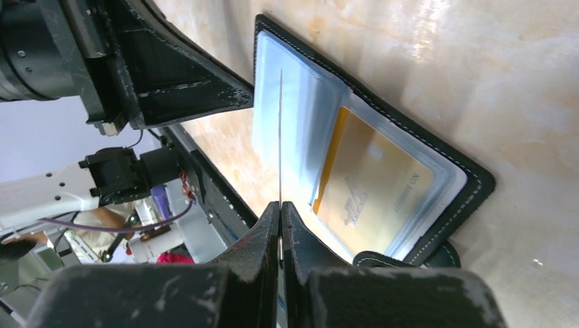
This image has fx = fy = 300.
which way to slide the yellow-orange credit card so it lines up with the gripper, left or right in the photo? Left
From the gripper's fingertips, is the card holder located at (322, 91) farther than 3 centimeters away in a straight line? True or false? True
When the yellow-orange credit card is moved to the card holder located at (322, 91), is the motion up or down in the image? Up
